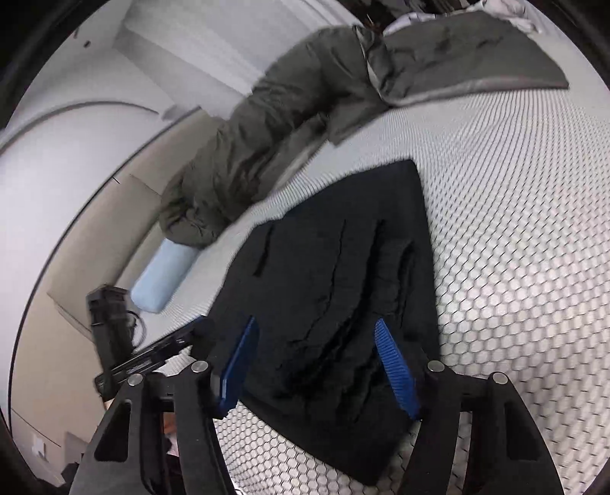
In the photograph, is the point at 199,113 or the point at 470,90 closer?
the point at 470,90

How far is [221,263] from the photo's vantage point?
626 mm

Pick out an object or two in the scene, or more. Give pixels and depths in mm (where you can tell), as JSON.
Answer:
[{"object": "light blue roll", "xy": [163, 274], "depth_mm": 851}, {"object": "pants", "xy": [342, 267]}]

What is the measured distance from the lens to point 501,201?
15.9 centimetres

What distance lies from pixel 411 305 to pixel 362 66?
2.220 ft

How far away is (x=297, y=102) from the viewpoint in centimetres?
64.6

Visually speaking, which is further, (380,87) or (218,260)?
(218,260)

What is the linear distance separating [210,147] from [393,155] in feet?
2.23

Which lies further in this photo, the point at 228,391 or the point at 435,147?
the point at 435,147

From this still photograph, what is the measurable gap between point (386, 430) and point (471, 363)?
66 mm

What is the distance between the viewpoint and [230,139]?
688 mm

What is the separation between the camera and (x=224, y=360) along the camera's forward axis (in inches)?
3.08

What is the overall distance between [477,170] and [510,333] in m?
0.18

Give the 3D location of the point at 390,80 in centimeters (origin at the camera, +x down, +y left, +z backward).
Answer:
(-49.6, -20.8, -48.2)

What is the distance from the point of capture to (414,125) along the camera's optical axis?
15.04 inches

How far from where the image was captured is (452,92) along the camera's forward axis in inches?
13.54

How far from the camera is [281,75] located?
23.89 inches

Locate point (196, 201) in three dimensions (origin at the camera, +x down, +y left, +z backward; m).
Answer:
(-0.230, 0.466, -0.827)
